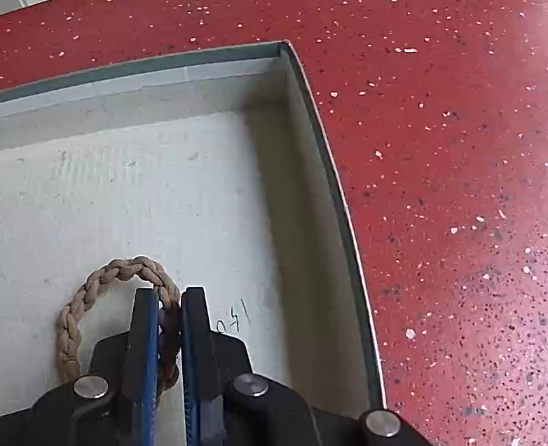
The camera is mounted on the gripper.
farther item, pixel x=434, y=80 vs pixel x=195, y=66 = pixel x=434, y=80
farther item, pixel x=142, y=1 vs pixel x=175, y=242 = pixel x=142, y=1
farther item, pixel x=214, y=95 vs pixel x=223, y=321 = pixel x=214, y=95
pixel x=220, y=168 depth (from camera) (cm) = 17.4
pixel x=214, y=95 ↔ pixel x=223, y=321 distance (cm) = 9.7
straight-line distance pixel x=434, y=80 to pixel x=175, y=242 (cm) = 15.2
